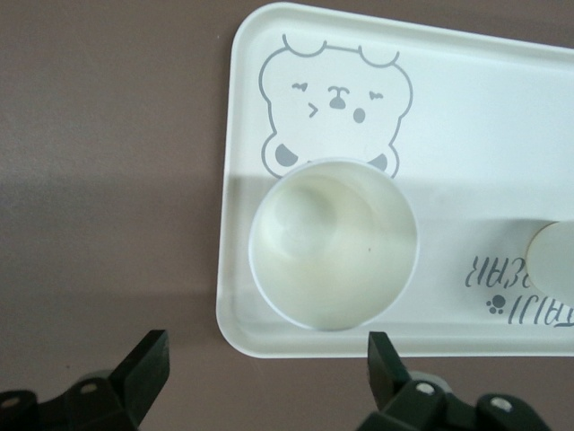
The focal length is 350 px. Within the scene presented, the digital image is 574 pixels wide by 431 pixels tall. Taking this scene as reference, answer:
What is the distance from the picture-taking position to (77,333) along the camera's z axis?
0.22 meters

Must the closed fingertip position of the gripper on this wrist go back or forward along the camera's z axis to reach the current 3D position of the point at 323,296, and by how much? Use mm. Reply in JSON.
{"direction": "forward", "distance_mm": 27}

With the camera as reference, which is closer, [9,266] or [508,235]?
[9,266]

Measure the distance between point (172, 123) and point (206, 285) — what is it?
0.10 meters

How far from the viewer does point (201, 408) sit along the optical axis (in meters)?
0.24

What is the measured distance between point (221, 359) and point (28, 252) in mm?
138

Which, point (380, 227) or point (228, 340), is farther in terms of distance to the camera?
point (228, 340)

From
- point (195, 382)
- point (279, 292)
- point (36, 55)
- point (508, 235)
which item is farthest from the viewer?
point (508, 235)

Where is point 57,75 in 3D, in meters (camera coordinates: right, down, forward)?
(-0.137, -0.084, 0.203)

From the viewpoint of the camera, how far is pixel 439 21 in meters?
0.23

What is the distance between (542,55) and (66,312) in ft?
1.18

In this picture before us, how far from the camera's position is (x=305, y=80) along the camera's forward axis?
221 millimetres

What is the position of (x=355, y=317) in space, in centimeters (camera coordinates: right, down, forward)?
(3.0, 4.5, 15.9)

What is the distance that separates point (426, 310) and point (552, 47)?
20.2 centimetres

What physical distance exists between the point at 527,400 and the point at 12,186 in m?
0.40

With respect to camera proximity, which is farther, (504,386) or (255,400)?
(504,386)

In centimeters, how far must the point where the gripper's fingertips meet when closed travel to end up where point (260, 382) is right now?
9.3

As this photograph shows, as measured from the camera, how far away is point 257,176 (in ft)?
0.73

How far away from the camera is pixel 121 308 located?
0.728 feet

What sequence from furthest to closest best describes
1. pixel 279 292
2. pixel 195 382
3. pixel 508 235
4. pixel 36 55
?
pixel 508 235, pixel 195 382, pixel 36 55, pixel 279 292

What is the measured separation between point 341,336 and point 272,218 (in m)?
0.10

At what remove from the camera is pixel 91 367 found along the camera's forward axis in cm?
22.3

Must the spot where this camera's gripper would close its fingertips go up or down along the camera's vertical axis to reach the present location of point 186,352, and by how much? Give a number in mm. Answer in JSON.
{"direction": "down", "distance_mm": 27}

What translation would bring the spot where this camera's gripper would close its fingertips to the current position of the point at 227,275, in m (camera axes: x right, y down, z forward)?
(-0.030, -0.026, 0.059)

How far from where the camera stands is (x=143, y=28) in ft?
0.68

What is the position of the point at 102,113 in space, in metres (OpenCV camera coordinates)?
(-0.113, -0.064, 0.208)

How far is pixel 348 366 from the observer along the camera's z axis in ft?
0.82
